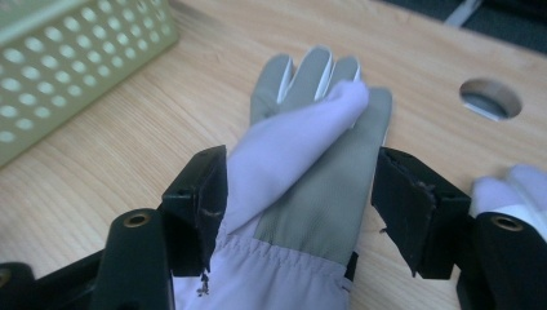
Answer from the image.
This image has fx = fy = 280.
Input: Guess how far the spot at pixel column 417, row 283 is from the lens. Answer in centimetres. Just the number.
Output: 17.0
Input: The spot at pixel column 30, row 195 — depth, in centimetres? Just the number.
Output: 21.3
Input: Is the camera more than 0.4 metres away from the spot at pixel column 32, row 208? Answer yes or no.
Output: No
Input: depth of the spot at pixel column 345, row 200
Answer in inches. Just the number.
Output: 6.9
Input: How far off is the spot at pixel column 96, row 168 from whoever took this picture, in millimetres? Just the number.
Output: 224
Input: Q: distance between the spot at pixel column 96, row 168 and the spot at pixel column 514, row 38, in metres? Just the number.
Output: 1.617
